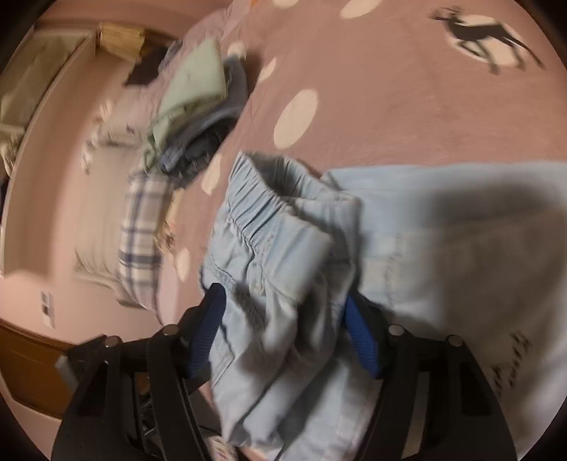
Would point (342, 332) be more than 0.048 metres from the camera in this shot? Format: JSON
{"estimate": true}
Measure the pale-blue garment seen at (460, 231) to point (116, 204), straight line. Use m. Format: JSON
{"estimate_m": 1.107}
